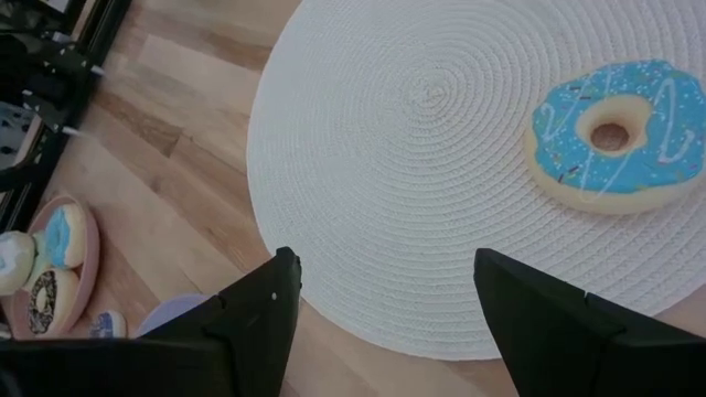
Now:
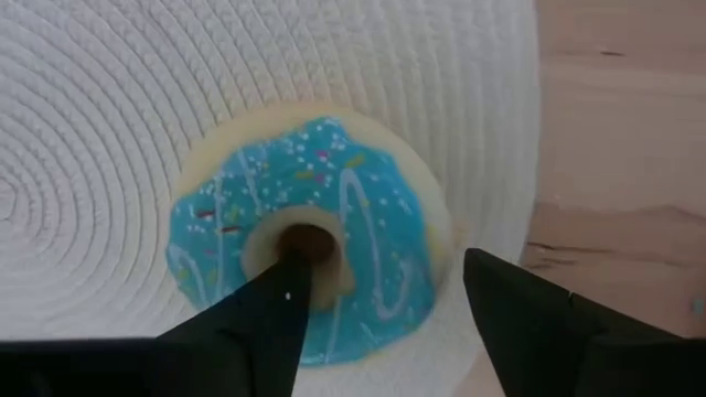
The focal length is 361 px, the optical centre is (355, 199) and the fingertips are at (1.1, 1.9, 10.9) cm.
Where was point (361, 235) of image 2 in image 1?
[664, 112]
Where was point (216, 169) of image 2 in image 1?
[589, 72]
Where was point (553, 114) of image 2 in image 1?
out of view
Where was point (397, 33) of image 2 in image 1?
out of view
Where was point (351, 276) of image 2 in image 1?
[645, 137]
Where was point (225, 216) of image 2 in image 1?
[585, 91]
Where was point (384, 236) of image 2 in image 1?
[680, 114]
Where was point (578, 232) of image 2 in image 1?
out of view
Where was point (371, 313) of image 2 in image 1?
[653, 158]
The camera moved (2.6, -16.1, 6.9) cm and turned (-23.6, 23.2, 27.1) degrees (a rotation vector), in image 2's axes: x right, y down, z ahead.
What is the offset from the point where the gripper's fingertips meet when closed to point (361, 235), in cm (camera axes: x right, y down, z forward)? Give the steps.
Same point in image 1: (664, 112)
Lens distortion: small
With the camera's turn undone = (664, 112) rotated by (23.6, -23.2, -27.1) degrees = (412, -144)
Disparity in y = -144 - 235 = -379 px
Pixels from centre = -144 - 199 = -343 px
Depth = (focal length * move down - pixels from centre * move ahead) / disparity = (361 * (-16.1) - (-343) * 6.9) / (-379) = (-5812.1 - (-2366.7)) / (-379) = -3445.4 / (-379) = 9.1 cm
Right of the camera = (x - centre x) * depth / focal length = (361 - 355) * 9.1 / 361 = 0.2 cm
Down from the camera = (y - centre y) * depth / focal length = (235 - 199) * 9.1 / 361 = 0.9 cm
Offset = (right, down, depth) - fingertips = (0.2, 0.9, 9.1) - (1.1, 1.9, 10.9) = (-0.9, -1.0, -1.8) cm
Between the fingers? maybe
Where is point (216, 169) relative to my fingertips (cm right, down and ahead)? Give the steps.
Same point in image 1: (589, 72)
Lens distortion: small
With the camera's turn undone = (589, 72) rotated by (23.6, -23.2, -27.1) degrees = (331, -181)
Disparity in y = -181 - 169 = -350 px
Pixels from centre = -181 - 199 = -380 px
Depth = (focal length * move down - pixels from centre * move ahead) / disparity = (361 * (-16.1) - (-380) * 6.9) / (-350) = (-5812.1 - (-2622)) / (-350) = -3190.1 / (-350) = 9.1 cm
Right of the camera = (x - centre x) * depth / focal length = (216 - 355) * 9.1 / 361 = -3.5 cm
Down from the camera = (y - centre y) * depth / focal length = (169 - 199) * 9.1 / 361 = -0.8 cm
Offset = (right, down, depth) - fingertips = (-3.5, -0.8, 9.1) - (1.1, 1.9, 10.9) = (-4.6, -2.7, -1.8) cm
Between the fingers? no
